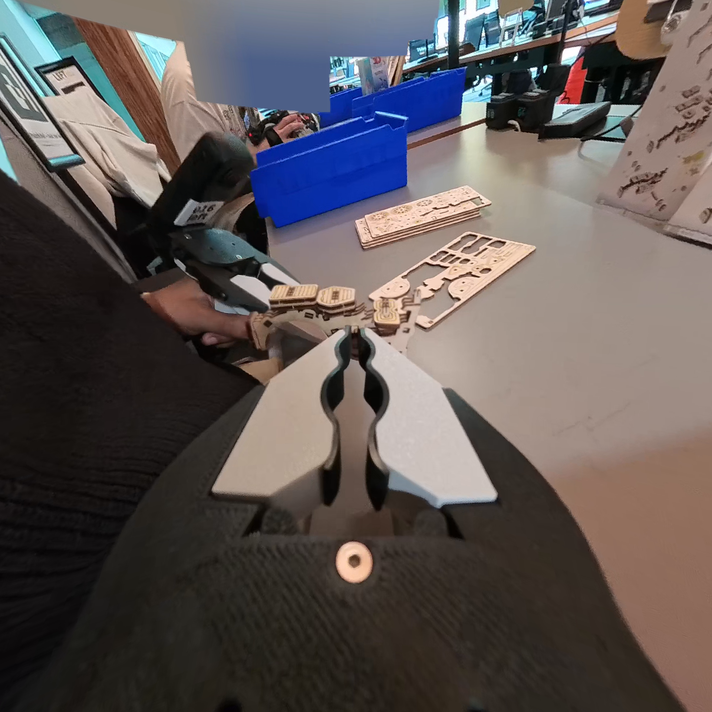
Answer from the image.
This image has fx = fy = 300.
Input: At what distance from the camera does the point at 425,118 appear? (Unit: inches) Roughly is fine. Digits only.
Output: 35
Input: At what distance from the camera does the point at 581,115 appear? (Unit: inches) Roughly is fine. Digits only.
Output: 22
Input: At what distance from the camera does the point at 574,185 appear? (Unit: inches) Roughly is fine. Digits only.
Output: 16
Input: At what distance from the camera does the point at 370,185 appear? (Unit: inches) Roughly is fine. Digits only.
Output: 22
Input: At what distance from the camera does the point at 335,262 appear? (Unit: inches) Roughly is fine. Digits only.
Output: 16
